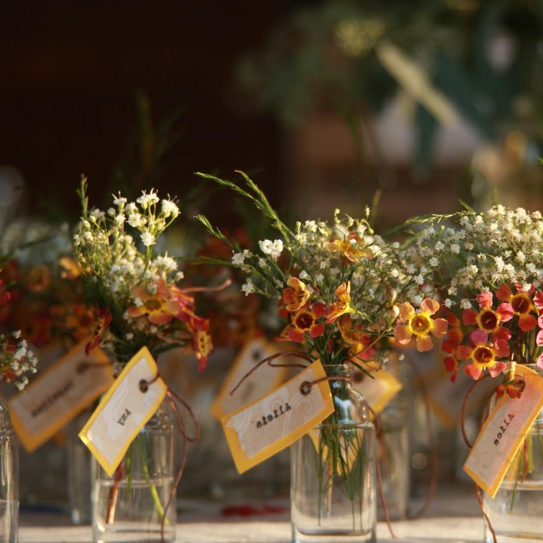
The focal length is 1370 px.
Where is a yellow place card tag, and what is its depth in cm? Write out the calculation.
Location: (504, 433)
Endpoints: (476, 484), (537, 376)
Apparent span = sqrt((537 - 476)**2 + (484 - 376)**2) = 124 px
Real span ~ 5.0 cm
Distance = focal length * real span / apparent span = 1370 * 5.0 / 124 = 55.2 cm
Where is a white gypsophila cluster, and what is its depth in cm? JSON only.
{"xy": [507, 253], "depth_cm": 55.2}
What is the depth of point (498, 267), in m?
0.542
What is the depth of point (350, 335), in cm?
55.6
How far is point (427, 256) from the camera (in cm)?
55.3
